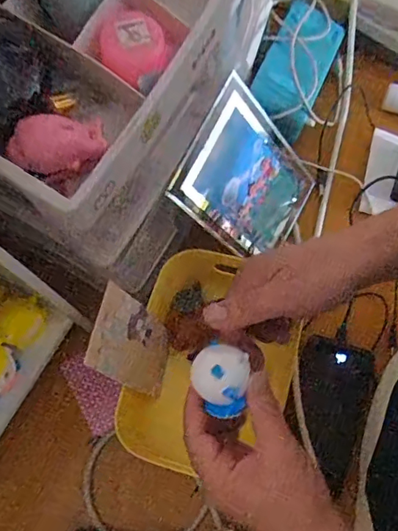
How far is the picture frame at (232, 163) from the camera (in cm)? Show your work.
Edge pixels: (233, 71), (250, 255)
Actual size ≈ 18.8 cm
Size in the image = √((250 - 233)² + (255 - 71)²) = 185 px
Focal length ≈ 490 px
Distance from the camera = focal length · actual size / size in the image = 490 · 18.8 / 185 = 49.8 cm
